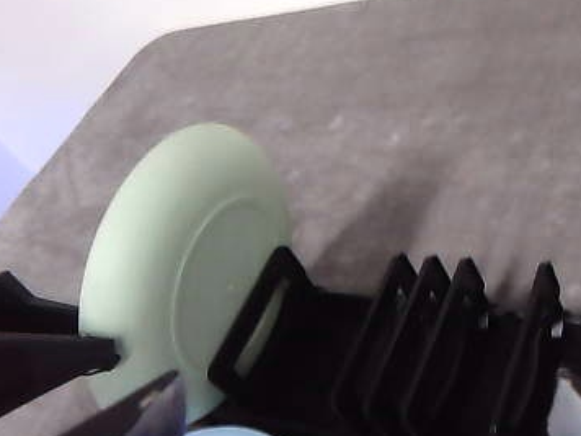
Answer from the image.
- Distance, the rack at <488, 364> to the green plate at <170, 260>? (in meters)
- 0.200 meters
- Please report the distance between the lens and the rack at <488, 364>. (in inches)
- 17.3 inches
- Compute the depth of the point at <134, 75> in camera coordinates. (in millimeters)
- 1042 millimeters
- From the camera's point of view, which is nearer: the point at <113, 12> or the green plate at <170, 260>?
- the green plate at <170, 260>
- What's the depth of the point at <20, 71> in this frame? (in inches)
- 52.9 inches
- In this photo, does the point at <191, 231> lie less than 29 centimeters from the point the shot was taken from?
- no
